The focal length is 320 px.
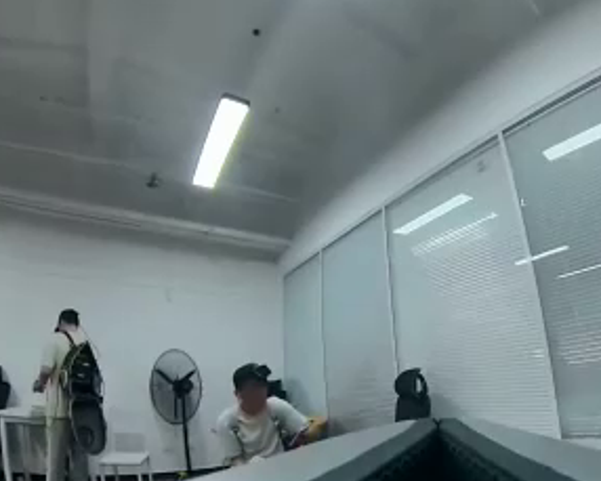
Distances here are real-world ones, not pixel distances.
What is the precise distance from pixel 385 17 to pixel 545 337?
246.5cm

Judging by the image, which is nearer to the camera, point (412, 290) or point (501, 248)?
point (501, 248)

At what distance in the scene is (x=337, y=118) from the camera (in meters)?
3.185

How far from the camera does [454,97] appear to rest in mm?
1840

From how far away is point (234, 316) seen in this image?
152.75 inches

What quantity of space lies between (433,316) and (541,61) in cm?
160.3

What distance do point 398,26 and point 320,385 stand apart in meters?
3.149

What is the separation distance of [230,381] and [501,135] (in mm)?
3564

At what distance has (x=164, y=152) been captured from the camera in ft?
12.837

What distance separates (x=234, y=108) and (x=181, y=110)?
4.825ft

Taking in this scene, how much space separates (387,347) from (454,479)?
2137mm

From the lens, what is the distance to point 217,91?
3.079 metres

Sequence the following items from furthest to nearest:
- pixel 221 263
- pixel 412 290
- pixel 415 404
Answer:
pixel 221 263, pixel 412 290, pixel 415 404

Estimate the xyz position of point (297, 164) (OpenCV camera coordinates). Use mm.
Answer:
(-60, -902, 3930)

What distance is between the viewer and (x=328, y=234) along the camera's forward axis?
10.177 ft

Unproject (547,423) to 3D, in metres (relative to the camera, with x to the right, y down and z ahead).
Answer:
(0.980, 0.808, 0.929)

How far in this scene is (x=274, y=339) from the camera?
3.910 m

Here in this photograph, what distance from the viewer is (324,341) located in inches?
114.18

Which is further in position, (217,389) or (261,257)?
(261,257)

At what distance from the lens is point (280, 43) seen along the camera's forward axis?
8.334 ft

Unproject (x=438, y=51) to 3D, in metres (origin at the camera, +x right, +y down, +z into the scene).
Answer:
(0.925, -1.489, 2.093)

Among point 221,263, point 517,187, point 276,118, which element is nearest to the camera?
point 517,187

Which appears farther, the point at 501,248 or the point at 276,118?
the point at 276,118
